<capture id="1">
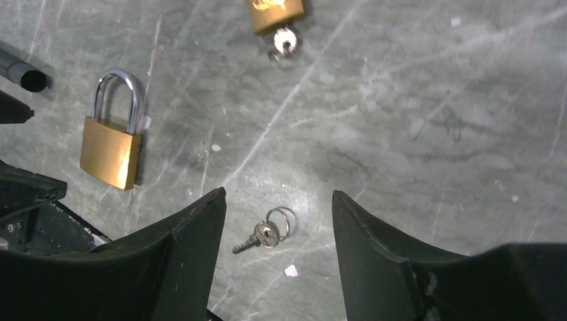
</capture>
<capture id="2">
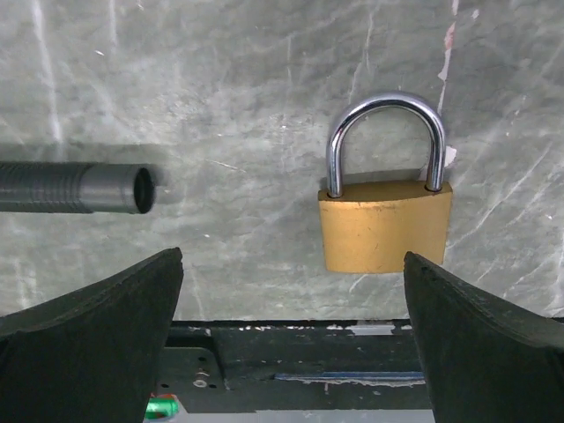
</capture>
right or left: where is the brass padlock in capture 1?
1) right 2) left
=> 2
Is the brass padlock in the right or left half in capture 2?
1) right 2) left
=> 1
